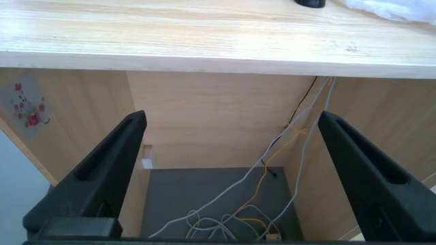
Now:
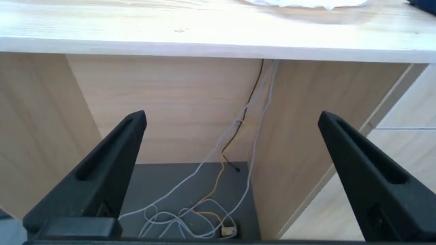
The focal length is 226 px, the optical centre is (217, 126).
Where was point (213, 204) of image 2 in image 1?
[255, 210]
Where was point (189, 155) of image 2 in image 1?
[228, 160]
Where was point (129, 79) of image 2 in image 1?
[185, 84]
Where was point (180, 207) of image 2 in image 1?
[222, 213]
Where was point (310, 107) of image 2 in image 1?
[391, 116]
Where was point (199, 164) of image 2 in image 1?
[236, 169]
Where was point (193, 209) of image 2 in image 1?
[235, 216]
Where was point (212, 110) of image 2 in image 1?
[261, 115]
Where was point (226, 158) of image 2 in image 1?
[264, 163]
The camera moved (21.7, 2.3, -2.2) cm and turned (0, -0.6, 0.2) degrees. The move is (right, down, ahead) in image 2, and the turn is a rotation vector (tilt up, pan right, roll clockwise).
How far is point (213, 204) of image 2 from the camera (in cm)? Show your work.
In image 1: (255, 210)
Lens distortion: small
Corrected for the turn = (255, 210) rotated by (0, 0.6, -0.2) degrees = (258, 210)
Parallax in x = 258 - 213 = 45 px
Pixels from centre = 258 - 217 = 41 px
Depth = (focal length * move right - pixels from centre * move ahead) / parallax = (226 * 21.7 - 41 * (-2.2)) / 45 = (4904.2 - (-90.2)) / 45 = 4994.4 / 45 = 111.0 cm
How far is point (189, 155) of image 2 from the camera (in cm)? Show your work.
In image 1: (228, 160)
Lens distortion: small
Corrected for the turn = (228, 160) rotated by (0, 0.6, -0.2) degrees = (230, 160)
Parallax in x = 230 - 189 = 41 px
Pixels from centre = 230 - 217 = 13 px
Depth = (focal length * move right - pixels from centre * move ahead) / parallax = (226 * 21.7 - 13 * (-2.2)) / 41 = (4904.2 - (-28.6)) / 41 = 4932.8 / 41 = 120.3 cm
